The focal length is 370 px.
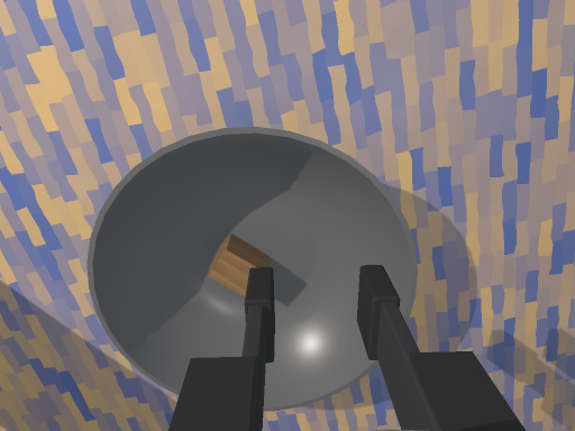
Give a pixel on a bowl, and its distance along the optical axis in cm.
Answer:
(274,214), 24.3 cm

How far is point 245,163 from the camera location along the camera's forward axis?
21.6cm

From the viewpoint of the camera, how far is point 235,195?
236 mm

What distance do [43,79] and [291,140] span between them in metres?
0.150

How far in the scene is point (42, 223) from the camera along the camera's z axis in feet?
0.808

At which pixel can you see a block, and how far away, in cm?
(236, 264), 22.9 cm

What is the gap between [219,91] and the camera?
8.57 inches

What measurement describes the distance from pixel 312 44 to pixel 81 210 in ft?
0.584

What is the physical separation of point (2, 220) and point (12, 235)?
11 millimetres

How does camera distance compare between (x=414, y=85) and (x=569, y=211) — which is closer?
(x=414, y=85)

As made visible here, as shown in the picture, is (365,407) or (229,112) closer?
(229,112)

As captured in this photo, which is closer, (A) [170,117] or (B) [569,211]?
(A) [170,117]

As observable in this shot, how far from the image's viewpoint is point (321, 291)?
0.261 m

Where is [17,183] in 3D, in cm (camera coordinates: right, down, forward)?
(-17.0, -2.0, 23.6)

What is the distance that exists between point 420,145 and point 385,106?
0.033 m

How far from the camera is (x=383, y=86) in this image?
0.218m

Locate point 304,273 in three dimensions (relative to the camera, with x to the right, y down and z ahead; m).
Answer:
(0.012, 0.040, 0.259)

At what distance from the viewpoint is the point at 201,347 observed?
25.5 centimetres

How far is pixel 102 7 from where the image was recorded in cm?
20.1
